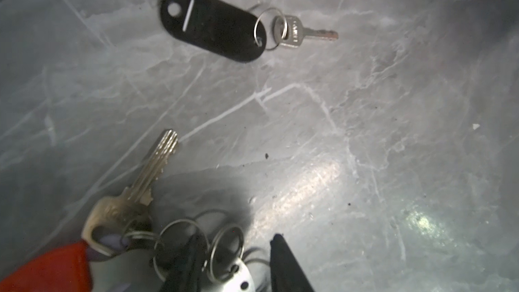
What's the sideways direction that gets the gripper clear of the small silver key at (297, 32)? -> Left
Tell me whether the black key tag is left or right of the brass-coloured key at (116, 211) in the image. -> Right
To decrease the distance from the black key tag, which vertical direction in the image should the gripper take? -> Up
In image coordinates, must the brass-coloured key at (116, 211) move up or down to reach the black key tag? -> Up
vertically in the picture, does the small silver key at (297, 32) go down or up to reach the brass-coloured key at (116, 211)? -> Down
